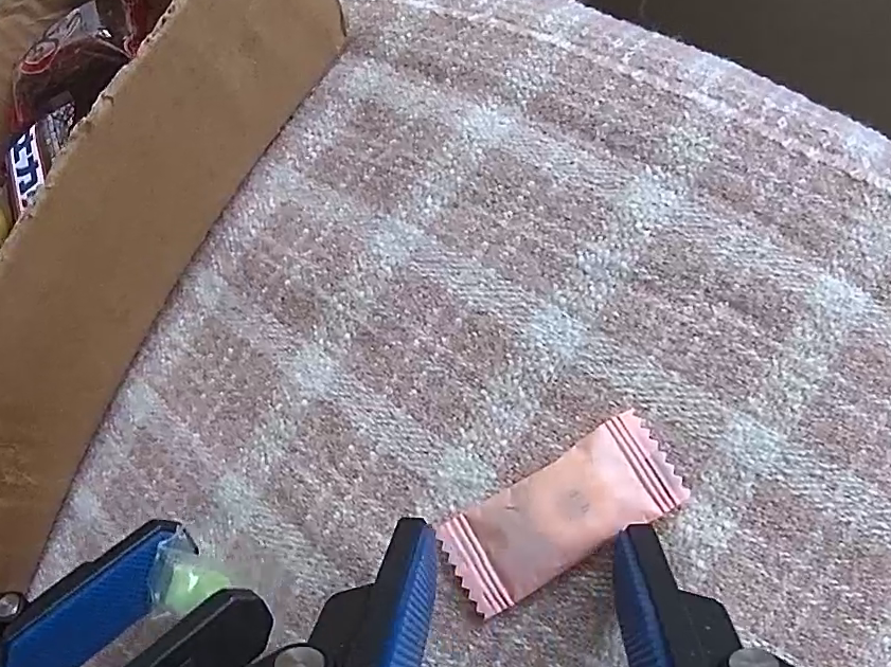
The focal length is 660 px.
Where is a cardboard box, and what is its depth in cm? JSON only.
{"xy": [108, 255], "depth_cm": 14.2}
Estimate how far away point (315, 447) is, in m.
0.150
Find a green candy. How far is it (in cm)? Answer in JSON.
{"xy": [189, 578], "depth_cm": 13.2}
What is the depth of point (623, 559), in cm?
11.5
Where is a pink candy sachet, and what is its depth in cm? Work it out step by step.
Position in the image: (564, 512)
Endpoints: (455, 576), (664, 452)
Span in pixels = √((664 - 455)² + (576 - 452)²) = 243 px
True span ≈ 5.1 cm
Distance from the camera = focal length · true span / span in pixels = 660 · 5.1 / 243 = 13.9 cm
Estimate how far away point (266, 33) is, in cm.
15.3
